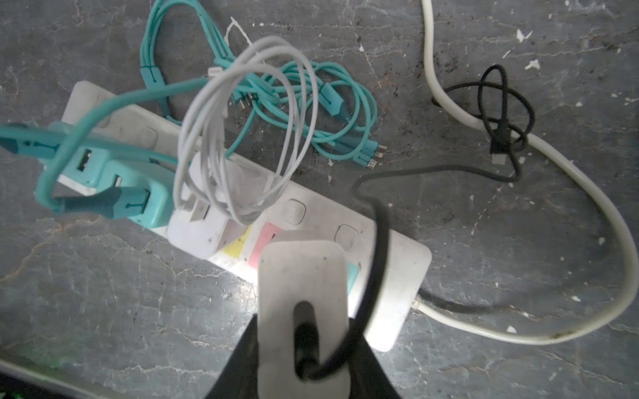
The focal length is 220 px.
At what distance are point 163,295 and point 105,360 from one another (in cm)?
8.2

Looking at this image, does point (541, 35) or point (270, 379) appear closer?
point (270, 379)

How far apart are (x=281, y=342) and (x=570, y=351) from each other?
0.25m

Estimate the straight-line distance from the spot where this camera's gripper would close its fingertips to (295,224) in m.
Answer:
0.08

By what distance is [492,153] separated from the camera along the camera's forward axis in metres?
0.18

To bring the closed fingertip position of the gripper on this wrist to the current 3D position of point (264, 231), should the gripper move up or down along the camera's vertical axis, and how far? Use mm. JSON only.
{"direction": "up", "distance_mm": 28}

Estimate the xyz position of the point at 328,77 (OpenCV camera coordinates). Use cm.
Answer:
(2.0, -9.8, 19.2)

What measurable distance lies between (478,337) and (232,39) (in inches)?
12.48

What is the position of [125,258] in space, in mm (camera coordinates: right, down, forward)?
(-165, 51, 205)

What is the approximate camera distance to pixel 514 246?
0.597ft

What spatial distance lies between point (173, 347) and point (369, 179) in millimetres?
223

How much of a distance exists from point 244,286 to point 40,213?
205mm

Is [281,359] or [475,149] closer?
[281,359]

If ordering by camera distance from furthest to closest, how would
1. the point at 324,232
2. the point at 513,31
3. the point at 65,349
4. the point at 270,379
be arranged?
the point at 65,349, the point at 513,31, the point at 324,232, the point at 270,379

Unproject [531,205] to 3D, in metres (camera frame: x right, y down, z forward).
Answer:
(0.183, 0.005, 0.181)

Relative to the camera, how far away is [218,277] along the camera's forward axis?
7.83 inches

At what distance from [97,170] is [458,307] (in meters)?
0.27

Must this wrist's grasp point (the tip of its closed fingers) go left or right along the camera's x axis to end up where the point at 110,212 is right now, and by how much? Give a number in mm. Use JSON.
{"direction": "left", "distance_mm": 89}

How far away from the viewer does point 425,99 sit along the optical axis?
0.613ft

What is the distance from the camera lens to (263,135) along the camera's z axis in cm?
19.6

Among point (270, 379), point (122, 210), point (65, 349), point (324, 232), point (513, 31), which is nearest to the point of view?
point (270, 379)

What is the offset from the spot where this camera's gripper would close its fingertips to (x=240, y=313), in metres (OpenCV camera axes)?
(-0.056, 0.044, 0.103)

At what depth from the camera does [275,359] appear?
0.240 ft

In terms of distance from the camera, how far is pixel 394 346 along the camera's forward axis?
18.9 cm

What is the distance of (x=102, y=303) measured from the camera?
0.21 meters

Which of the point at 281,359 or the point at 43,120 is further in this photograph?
the point at 43,120

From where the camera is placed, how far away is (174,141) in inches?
6.74
